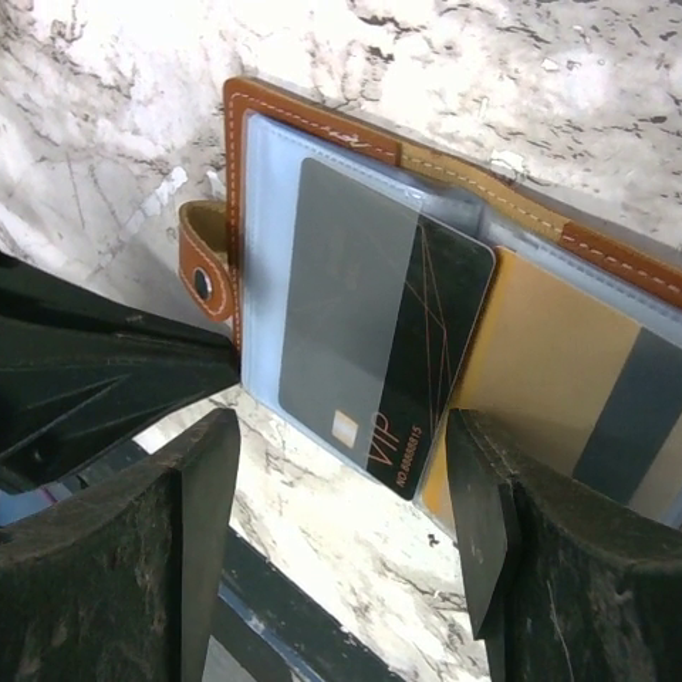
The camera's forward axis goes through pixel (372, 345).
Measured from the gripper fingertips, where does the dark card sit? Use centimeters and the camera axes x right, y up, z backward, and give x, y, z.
(1.1, 3.5, 0.1)
